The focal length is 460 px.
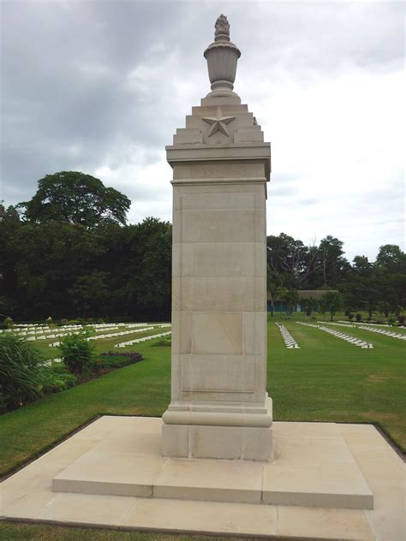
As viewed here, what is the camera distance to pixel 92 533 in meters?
4.68

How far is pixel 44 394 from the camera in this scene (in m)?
11.6

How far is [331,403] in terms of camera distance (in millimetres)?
10453

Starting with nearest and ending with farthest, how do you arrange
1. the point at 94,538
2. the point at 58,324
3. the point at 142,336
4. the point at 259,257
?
the point at 94,538 < the point at 259,257 < the point at 142,336 < the point at 58,324

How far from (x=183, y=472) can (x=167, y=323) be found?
45472 mm

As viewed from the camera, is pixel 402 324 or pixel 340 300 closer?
pixel 402 324

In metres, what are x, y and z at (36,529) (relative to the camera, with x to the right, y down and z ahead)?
(-1.73, 2.68, 4.80)

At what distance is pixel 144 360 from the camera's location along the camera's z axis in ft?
60.8

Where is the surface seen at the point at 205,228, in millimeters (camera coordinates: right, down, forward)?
(43, -597, 6664)

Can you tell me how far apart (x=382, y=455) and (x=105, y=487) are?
4068mm

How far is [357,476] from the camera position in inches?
222

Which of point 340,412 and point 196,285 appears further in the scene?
point 340,412

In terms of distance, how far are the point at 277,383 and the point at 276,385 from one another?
42 centimetres

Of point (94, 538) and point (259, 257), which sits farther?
point (259, 257)

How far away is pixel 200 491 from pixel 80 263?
165 ft

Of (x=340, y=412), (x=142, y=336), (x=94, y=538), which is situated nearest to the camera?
(x=94, y=538)

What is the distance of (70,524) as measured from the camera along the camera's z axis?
4.88 m

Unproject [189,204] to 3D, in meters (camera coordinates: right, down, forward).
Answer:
(-0.19, -0.96, 6.72)

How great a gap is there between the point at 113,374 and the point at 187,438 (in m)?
9.13

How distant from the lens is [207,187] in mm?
6711

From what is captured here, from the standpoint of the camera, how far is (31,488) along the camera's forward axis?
5.81 m

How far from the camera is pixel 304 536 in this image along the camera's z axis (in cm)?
458

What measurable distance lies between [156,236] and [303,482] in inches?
1877
